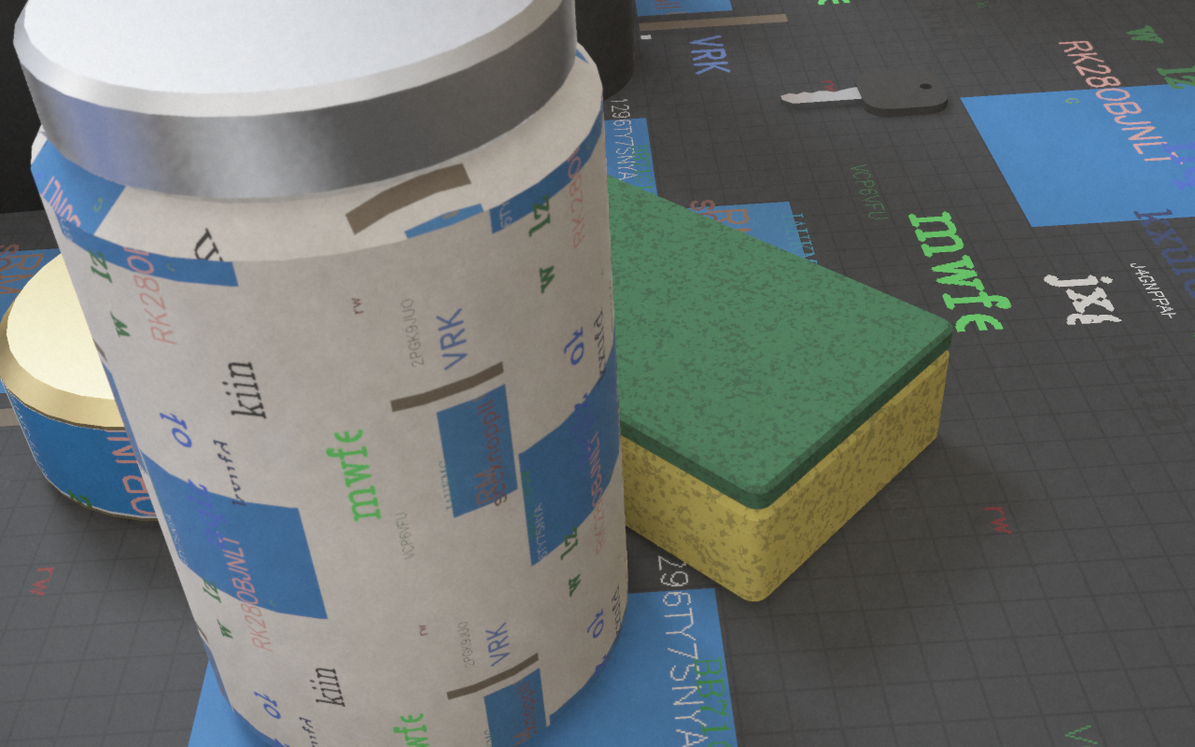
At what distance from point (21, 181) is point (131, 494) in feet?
0.516

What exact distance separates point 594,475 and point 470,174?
0.214 feet

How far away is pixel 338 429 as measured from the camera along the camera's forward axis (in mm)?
179

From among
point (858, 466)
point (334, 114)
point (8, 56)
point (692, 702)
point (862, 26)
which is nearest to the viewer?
point (334, 114)

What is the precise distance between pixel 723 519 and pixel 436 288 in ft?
0.335

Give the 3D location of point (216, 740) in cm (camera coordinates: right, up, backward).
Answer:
(-7.1, -6.8, -24.4)

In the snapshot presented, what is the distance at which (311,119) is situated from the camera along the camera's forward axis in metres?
0.154

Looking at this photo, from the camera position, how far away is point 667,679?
0.250 m

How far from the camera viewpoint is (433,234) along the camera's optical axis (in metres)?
0.166

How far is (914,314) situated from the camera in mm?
282

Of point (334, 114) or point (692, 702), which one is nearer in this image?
point (334, 114)

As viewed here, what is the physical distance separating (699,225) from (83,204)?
0.557 ft

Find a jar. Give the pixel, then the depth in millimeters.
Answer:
[355,343], 171 millimeters

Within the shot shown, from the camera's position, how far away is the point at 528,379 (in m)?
0.189

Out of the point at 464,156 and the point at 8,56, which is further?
the point at 8,56

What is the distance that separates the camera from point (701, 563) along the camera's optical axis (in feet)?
0.873

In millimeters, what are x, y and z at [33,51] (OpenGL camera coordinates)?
(-71, 41, -167)

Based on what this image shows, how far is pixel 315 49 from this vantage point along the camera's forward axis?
16.2 cm
